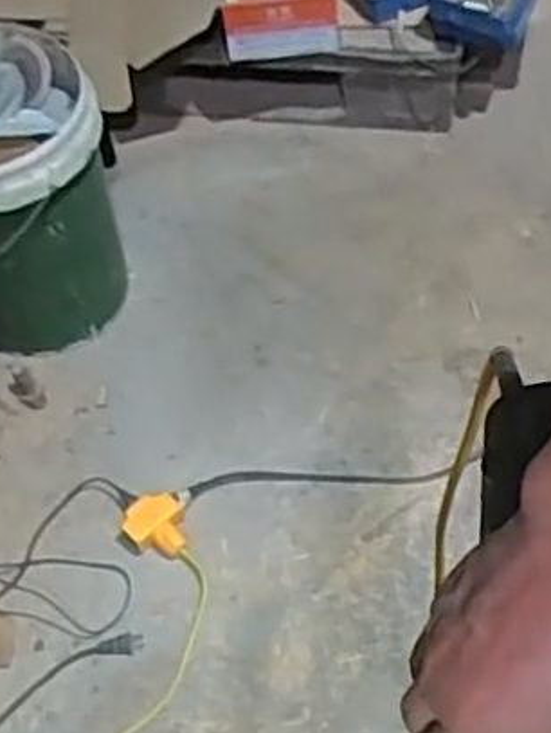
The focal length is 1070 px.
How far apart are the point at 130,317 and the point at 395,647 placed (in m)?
0.659

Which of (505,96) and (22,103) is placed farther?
(505,96)

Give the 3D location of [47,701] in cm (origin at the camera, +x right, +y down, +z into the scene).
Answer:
(-28.5, 41.9, 133.6)

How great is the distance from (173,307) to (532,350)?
544mm

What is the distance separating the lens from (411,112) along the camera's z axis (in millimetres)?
1838

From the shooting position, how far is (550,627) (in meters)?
0.372

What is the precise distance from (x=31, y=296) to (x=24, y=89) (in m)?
0.271

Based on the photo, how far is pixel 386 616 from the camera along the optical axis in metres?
1.356

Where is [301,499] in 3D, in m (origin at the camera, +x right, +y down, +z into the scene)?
(0.036, 0.184, 1.472)

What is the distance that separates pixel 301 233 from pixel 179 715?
2.656 feet

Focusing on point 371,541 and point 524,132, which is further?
point 524,132

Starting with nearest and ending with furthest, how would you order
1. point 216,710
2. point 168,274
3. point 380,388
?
point 216,710, point 380,388, point 168,274

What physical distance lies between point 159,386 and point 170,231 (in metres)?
0.297

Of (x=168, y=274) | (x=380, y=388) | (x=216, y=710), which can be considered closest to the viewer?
(x=216, y=710)

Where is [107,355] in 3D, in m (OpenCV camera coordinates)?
(-0.243, -0.010, 1.641)

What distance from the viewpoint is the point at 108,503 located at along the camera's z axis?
1492 mm

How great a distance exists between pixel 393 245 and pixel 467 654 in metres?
1.390

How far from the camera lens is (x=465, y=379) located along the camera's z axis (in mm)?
1562

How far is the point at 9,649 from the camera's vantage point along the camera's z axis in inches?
53.96

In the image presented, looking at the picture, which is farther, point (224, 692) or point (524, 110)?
point (524, 110)

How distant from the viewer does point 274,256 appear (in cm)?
175.7

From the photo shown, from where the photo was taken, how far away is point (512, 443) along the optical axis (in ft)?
1.613

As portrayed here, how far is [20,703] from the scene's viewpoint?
4.383ft
